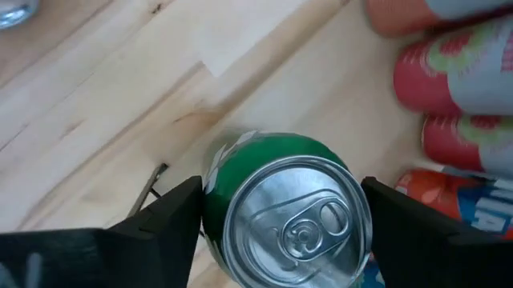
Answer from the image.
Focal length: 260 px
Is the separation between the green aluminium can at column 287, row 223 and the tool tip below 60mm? yes
